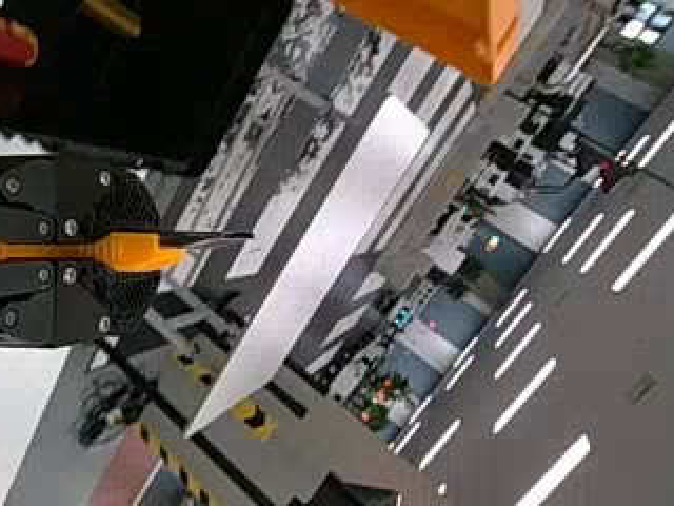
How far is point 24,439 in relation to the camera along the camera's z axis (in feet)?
2.239

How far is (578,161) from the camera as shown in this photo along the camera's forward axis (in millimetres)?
6016

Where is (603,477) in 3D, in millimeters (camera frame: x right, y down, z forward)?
(1876, 1589, 3359)

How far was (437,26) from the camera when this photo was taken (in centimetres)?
31.8

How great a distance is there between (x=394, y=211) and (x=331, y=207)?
4707mm

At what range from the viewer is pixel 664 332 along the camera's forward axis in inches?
158.96

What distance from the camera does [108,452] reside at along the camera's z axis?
293.4cm

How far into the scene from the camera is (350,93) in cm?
270.8

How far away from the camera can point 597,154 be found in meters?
5.917

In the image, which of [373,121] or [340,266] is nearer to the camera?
[373,121]

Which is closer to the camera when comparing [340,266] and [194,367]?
[340,266]

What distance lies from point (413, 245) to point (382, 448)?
17.378 ft

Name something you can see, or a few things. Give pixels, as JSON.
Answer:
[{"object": "orange knife", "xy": [135, 251]}]

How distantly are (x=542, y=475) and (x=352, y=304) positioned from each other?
388.1cm

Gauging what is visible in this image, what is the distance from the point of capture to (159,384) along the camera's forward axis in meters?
2.825

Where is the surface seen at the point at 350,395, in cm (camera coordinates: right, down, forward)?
(30.9, 343.5, 1110.0)

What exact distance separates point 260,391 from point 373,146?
1985 mm

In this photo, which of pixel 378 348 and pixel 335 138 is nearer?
pixel 335 138
